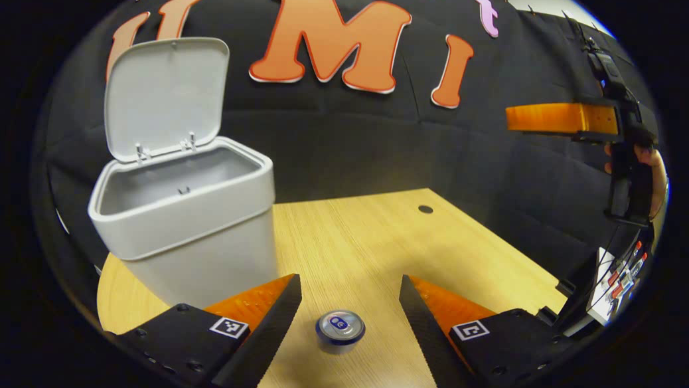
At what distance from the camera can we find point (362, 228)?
596 mm

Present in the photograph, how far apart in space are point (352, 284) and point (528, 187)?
0.863m

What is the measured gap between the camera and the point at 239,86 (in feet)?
1.190

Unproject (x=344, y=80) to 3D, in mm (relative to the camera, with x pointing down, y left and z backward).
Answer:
(-305, 3, -438)

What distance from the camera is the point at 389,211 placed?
2.231 feet

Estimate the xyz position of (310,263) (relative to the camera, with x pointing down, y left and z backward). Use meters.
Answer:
(0.180, 0.078, -0.459)

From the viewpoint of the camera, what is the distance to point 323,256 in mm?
487

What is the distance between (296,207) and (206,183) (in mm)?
324

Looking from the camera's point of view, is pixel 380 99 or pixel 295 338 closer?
pixel 295 338

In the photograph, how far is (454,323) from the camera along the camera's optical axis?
0.078m

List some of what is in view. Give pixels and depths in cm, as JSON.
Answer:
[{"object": "open bin", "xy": [184, 218], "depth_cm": 15.1}, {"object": "table", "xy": [376, 230], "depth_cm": 59.0}]

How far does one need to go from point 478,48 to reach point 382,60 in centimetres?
42.6

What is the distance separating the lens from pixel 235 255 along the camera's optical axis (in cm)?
22.2

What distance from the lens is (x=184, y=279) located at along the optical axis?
16.8 centimetres

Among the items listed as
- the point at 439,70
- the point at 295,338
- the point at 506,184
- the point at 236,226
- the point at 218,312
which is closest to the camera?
the point at 218,312

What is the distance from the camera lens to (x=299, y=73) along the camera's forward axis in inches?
15.54

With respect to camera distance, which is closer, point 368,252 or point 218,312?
point 218,312

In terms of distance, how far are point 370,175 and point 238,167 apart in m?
0.458
